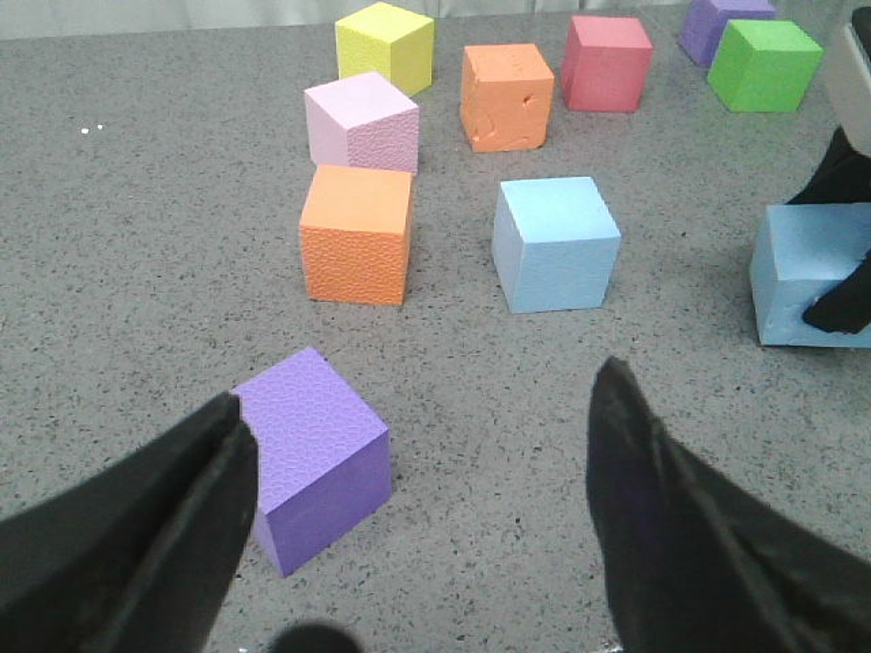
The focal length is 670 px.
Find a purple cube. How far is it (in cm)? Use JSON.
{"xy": [324, 442], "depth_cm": 27.5}
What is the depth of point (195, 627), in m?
0.09
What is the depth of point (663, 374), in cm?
38.4
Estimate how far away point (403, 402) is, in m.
0.36
